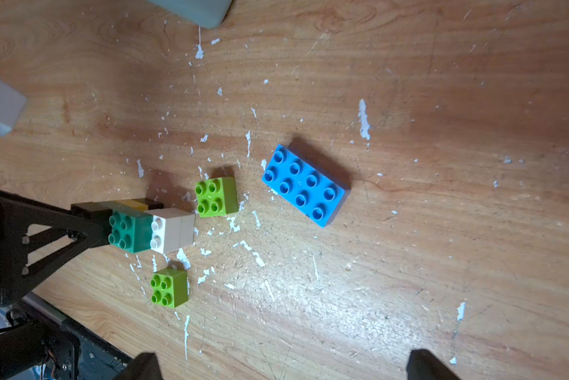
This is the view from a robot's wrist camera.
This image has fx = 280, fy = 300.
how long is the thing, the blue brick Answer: 65 mm
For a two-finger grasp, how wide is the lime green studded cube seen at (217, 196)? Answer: 37 mm
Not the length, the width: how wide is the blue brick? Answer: 31 mm
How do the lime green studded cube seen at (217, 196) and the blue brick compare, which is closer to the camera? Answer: the blue brick
